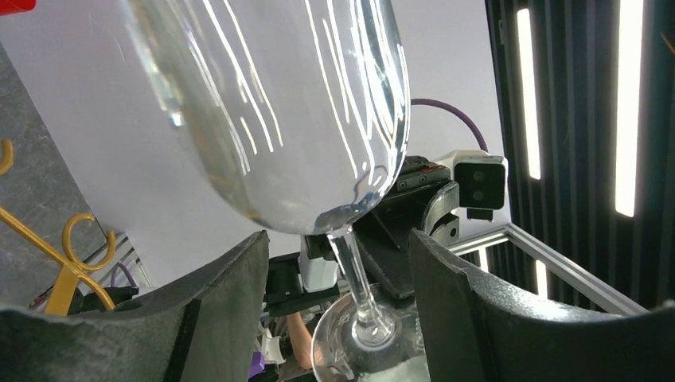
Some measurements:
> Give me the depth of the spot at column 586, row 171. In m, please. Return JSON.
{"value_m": 2.11}
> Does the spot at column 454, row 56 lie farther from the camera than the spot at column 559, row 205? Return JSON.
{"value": false}
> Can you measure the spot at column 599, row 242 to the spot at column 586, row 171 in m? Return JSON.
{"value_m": 0.48}
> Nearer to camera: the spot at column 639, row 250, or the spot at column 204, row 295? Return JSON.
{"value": "spot at column 204, row 295"}
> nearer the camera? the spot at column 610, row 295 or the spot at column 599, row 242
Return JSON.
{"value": "spot at column 610, row 295"}
